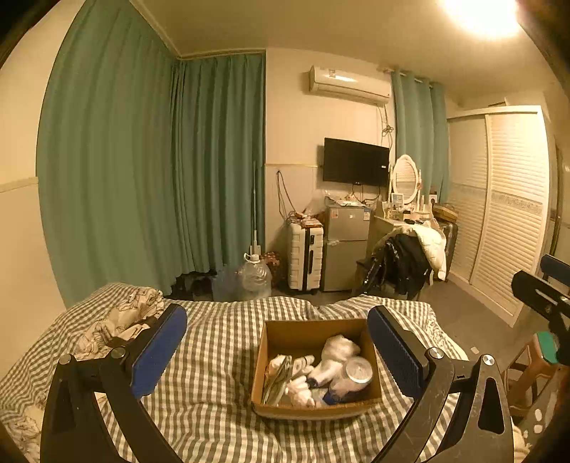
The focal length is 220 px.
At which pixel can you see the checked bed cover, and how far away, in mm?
[213,356], 415 mm

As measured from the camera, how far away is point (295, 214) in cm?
205.1

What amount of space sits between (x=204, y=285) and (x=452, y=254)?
109.20 inches

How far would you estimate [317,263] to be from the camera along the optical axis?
1.890 m

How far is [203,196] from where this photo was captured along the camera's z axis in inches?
83.05

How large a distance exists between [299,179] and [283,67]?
1.269 m

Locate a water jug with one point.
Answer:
[255,276]

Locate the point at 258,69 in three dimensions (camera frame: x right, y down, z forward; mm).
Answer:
(-186, -1808, 1741)

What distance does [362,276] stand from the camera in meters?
1.476

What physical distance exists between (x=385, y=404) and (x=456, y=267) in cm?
258.1

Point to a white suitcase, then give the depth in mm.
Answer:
(305,256), 1863 mm

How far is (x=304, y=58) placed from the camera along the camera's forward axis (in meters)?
1.709

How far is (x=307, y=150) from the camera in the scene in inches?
79.48

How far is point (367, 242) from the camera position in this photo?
193.0 cm

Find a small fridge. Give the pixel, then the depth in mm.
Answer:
(347, 245), 1904 mm

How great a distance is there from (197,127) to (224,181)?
0.650 m

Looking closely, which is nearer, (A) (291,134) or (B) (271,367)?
(B) (271,367)

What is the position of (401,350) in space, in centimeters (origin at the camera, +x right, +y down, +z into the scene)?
(5.3, 4.5, 7.4)

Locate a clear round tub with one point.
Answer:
(358, 370)

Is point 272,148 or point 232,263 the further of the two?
point 232,263

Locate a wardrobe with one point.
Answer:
[505,221]

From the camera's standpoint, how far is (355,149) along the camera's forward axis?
195.7cm

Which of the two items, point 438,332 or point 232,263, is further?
point 232,263
